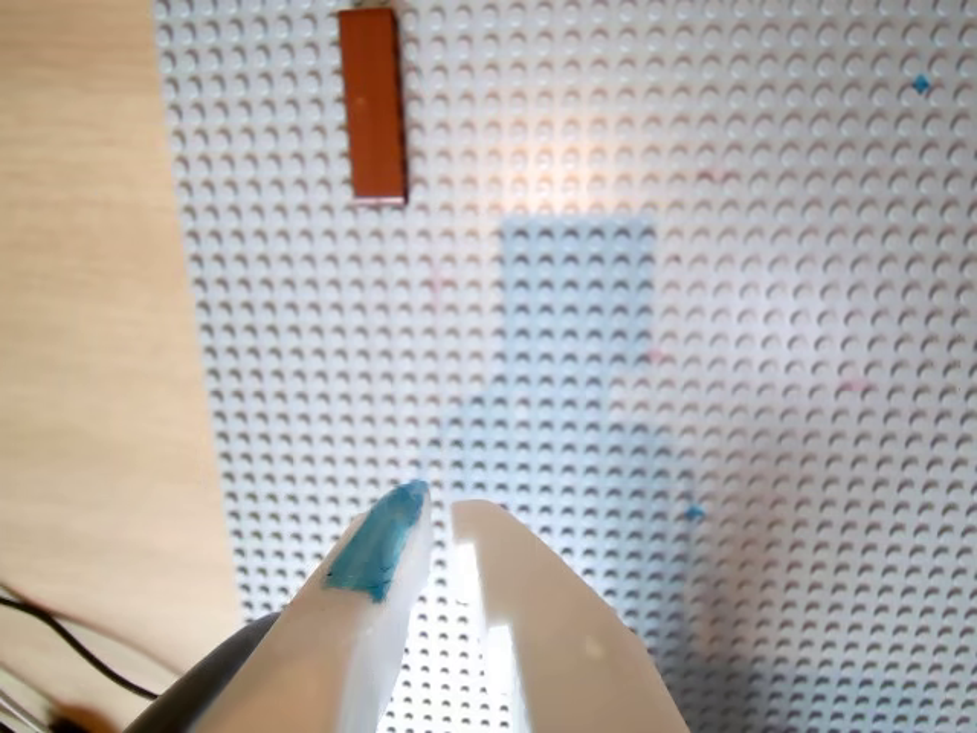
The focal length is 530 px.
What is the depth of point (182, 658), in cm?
23.2
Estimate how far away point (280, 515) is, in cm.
19.3
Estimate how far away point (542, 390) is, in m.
0.165
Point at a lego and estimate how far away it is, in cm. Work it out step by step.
Position in the image: (374, 104)
Endpoints: (345, 107), (403, 103)
Size in the image = √((403 - 345)² + (107 - 103)²) = 58 px
Physical size ≈ 1.6 cm
Depth = focal length × physical size / size in the image = 530 × 1.6 / 58 = 14.6 cm
